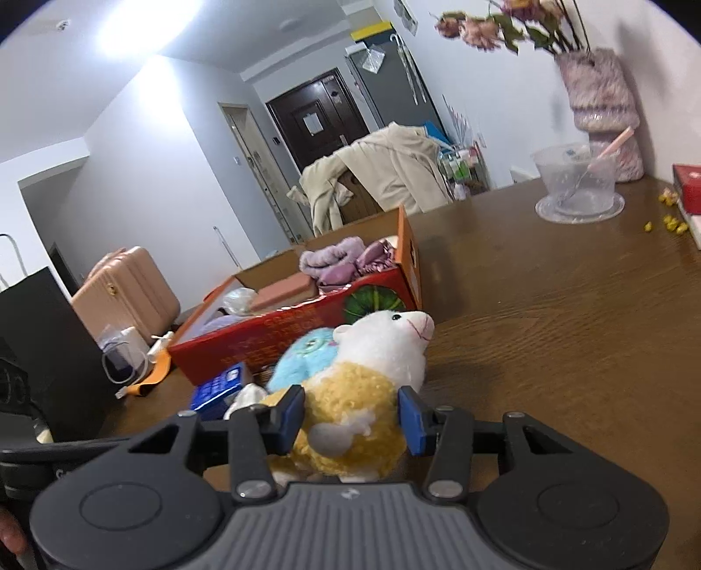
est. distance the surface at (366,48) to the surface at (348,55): 0.18 metres
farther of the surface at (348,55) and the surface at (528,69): the surface at (348,55)
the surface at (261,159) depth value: 3.66 metres
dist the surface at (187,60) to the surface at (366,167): 3.07 metres
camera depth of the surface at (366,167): 1.05 metres
